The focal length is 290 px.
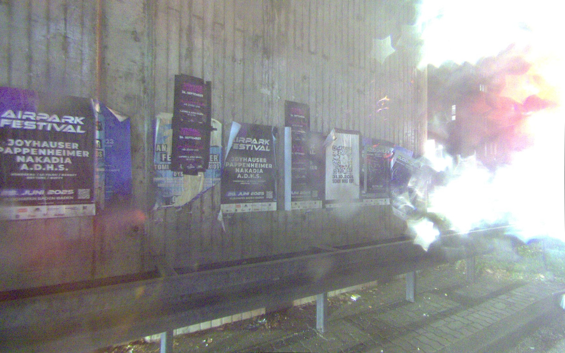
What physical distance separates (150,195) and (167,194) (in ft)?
0.44

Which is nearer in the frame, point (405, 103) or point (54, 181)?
point (54, 181)

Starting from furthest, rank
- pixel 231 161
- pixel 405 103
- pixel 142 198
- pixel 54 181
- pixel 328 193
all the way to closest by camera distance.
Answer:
pixel 405 103 > pixel 328 193 > pixel 231 161 > pixel 142 198 > pixel 54 181

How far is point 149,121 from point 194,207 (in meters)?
0.79

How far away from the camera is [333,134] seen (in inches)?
136

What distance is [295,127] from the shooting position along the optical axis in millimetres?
3162

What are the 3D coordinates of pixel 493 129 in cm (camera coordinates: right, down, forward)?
(3452, -777, 4781)

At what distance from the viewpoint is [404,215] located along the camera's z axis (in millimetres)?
3922

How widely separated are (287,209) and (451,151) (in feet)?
157

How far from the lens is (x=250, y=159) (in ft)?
9.40

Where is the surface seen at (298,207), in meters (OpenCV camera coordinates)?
(0.15, 0.30, 3.17)

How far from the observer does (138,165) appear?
2368mm

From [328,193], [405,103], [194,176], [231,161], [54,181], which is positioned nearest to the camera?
[54,181]

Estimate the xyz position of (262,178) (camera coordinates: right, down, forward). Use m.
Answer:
(-0.23, 0.00, 2.93)

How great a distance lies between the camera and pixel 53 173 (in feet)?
6.67

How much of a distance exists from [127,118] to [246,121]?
103 cm

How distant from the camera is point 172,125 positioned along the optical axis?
246 centimetres

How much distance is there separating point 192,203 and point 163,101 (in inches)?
34.2

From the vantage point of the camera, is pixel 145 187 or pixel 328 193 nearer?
pixel 145 187

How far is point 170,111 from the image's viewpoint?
2439 mm

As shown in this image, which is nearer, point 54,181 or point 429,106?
point 54,181

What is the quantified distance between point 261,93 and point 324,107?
0.83 meters

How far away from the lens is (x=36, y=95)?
1.97 meters
